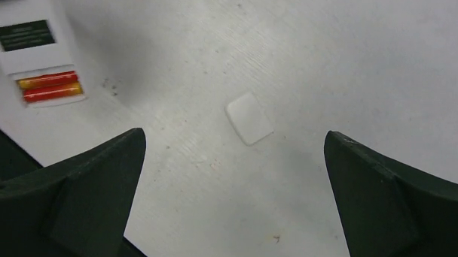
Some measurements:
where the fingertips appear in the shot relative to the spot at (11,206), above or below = above
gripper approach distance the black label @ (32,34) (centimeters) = 8
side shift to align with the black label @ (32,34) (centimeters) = left by 14
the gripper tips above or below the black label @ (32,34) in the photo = below
